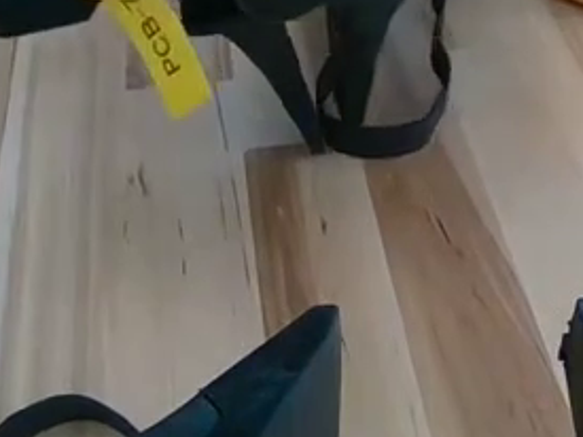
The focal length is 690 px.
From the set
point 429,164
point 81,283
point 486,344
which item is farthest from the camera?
point 429,164

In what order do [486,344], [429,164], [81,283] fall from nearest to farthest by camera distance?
[486,344]
[81,283]
[429,164]

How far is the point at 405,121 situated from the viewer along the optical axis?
275 mm

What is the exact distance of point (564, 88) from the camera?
28.5 centimetres

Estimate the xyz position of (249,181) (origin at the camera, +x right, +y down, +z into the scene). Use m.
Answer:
(-0.014, -0.014, 0.260)

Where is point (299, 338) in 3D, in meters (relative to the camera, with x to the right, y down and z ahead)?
(0.001, 0.015, 0.090)

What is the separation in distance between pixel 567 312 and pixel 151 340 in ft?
0.441

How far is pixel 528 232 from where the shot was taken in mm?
240

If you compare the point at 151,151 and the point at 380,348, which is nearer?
the point at 380,348

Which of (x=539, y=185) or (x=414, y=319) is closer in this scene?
(x=414, y=319)

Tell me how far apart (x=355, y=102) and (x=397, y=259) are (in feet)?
0.198

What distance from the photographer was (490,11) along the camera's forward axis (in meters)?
0.318

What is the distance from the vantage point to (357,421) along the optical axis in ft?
0.664

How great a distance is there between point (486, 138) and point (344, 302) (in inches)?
3.71

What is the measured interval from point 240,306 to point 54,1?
0.104 metres

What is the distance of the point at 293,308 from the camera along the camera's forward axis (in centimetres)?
22.6

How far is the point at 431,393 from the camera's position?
20.6 centimetres

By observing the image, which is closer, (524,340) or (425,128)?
(524,340)

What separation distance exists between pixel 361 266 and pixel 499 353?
2.14 inches

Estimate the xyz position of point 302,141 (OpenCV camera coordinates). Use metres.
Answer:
(0.005, -0.030, 0.271)

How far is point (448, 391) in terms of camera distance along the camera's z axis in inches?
8.10

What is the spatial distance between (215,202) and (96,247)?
0.139 ft

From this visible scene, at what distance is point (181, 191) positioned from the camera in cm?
25.8
